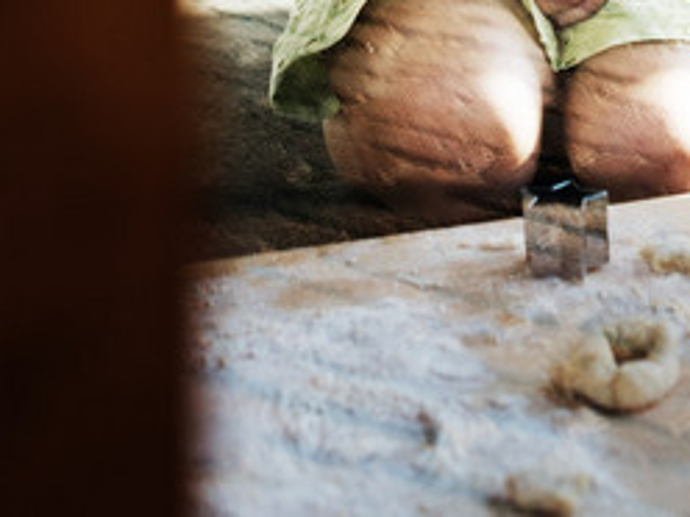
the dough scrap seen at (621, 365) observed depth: 1.006 meters
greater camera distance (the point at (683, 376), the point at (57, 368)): The point at (683, 376)
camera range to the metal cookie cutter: 1.076 meters
